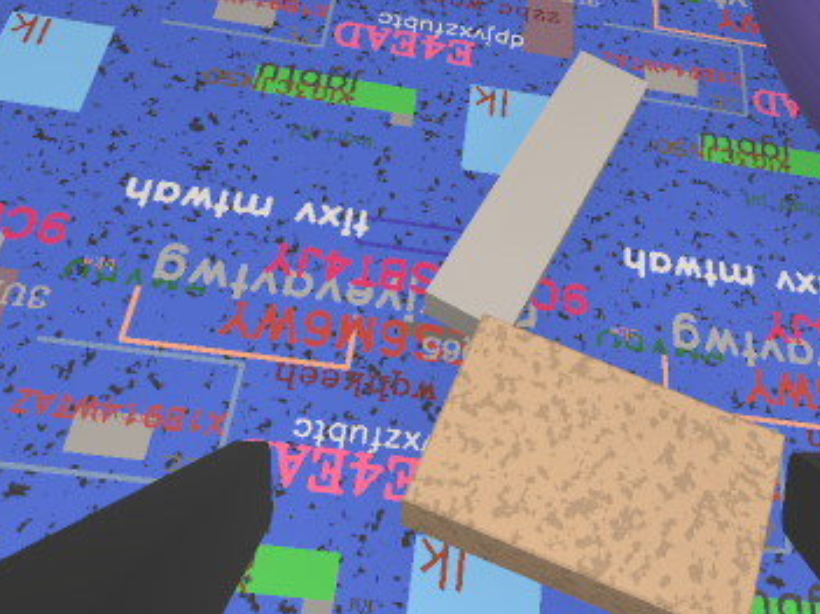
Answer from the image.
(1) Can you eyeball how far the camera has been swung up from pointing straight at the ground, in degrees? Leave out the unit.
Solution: 27
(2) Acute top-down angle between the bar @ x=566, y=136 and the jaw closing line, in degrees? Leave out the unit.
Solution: 63
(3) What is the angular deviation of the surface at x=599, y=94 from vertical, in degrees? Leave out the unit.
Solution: 90
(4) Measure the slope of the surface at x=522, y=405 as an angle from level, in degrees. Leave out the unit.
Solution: 0
